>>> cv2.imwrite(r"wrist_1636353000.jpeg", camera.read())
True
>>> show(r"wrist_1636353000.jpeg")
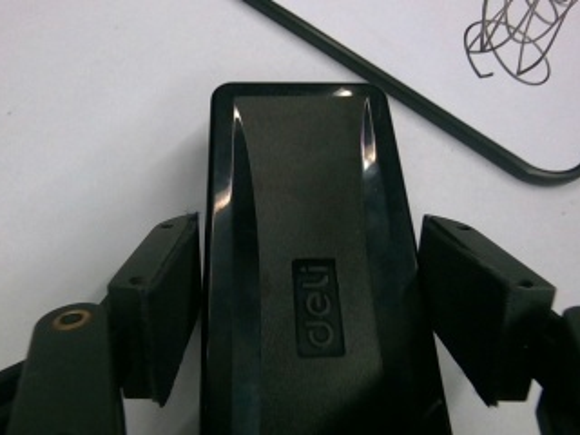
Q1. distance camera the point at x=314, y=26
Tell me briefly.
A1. The depth is 158 millimeters.

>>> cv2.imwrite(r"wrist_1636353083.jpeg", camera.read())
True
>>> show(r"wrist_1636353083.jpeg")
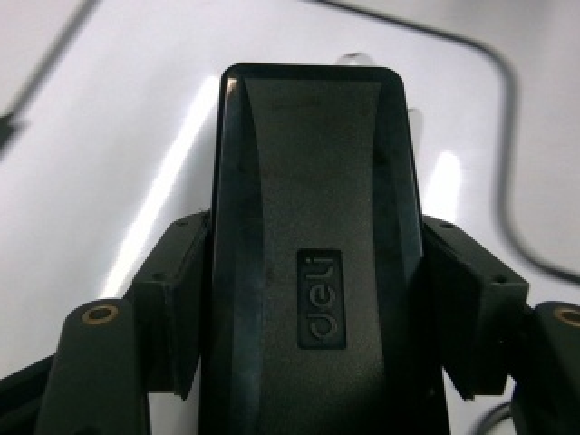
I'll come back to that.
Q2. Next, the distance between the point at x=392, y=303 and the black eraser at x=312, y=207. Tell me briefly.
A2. Straight line: 25 millimeters.

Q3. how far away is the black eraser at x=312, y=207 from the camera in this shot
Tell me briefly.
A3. About 84 millimeters.

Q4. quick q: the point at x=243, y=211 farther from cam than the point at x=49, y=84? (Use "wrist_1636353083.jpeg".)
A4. No

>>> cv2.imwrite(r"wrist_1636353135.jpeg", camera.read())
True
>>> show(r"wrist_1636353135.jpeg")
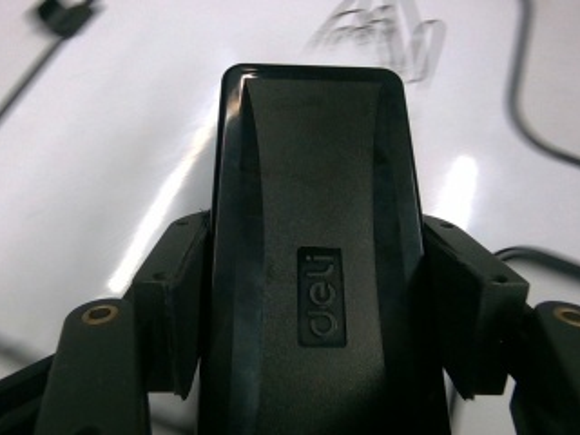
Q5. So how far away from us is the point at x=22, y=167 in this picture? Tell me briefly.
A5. The camera is 124 millimeters from the point at x=22, y=167.

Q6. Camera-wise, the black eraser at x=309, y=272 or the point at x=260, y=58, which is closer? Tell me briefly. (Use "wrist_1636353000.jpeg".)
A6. Closer: the black eraser at x=309, y=272

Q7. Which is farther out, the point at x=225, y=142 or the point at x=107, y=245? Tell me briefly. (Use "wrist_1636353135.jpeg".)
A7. the point at x=107, y=245

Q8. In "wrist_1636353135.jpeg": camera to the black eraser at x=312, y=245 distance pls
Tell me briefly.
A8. I'd say 81 millimeters.

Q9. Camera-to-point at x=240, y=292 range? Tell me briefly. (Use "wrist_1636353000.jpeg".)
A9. Roughly 77 millimeters from the viewpoint.

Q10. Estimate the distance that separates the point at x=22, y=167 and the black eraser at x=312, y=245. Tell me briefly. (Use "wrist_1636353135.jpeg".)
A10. I'd say 103 millimeters.

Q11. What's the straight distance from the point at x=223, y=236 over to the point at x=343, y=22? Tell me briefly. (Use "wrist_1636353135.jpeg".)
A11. approx 117 millimeters

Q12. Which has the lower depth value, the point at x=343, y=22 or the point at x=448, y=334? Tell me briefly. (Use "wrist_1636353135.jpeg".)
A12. The point at x=448, y=334, it seems.

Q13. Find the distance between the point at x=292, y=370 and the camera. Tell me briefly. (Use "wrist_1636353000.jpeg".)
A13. About 72 millimeters.

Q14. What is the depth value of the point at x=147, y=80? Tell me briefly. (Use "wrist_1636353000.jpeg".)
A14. Close to 144 millimeters.

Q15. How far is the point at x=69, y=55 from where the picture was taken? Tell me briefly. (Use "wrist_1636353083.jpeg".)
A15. Around 141 millimeters.

